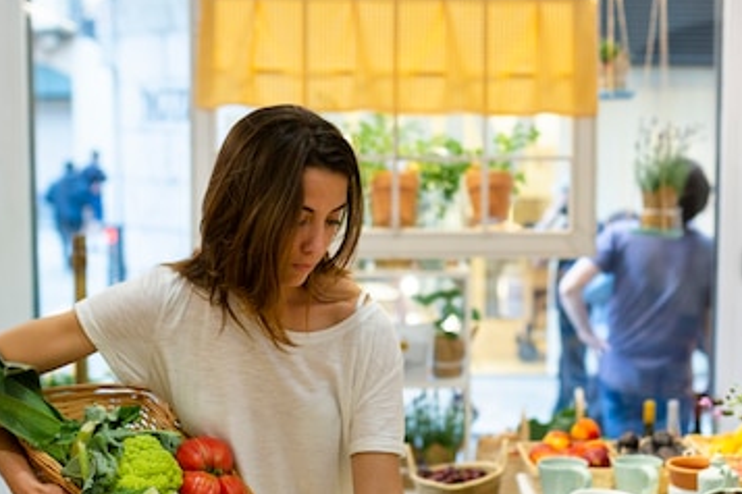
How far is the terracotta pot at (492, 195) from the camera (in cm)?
481.2
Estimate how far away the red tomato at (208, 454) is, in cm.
220.3
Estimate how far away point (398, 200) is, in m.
4.797
